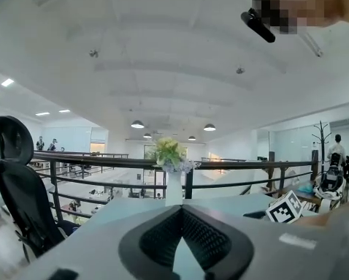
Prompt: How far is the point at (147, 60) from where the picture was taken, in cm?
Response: 287.3 cm.

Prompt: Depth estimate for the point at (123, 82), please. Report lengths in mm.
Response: 3805 mm.

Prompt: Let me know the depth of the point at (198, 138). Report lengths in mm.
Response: 6685 mm.

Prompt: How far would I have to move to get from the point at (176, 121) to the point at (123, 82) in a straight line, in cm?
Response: 355.7 cm.

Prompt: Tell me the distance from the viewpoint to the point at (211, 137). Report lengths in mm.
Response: 6428 mm.

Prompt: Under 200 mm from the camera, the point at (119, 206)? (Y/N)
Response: N.

